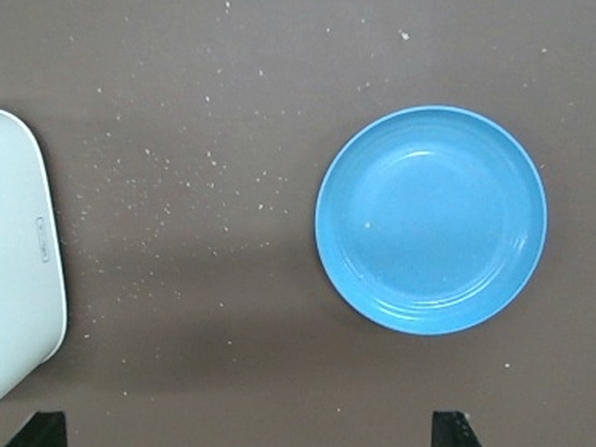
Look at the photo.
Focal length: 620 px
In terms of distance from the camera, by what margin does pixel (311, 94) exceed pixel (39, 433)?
About 39.5 cm.

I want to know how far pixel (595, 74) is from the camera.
About 53.4 cm.

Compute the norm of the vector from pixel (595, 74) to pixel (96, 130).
About 44.0 cm.

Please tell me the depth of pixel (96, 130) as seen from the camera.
About 53.6 cm.

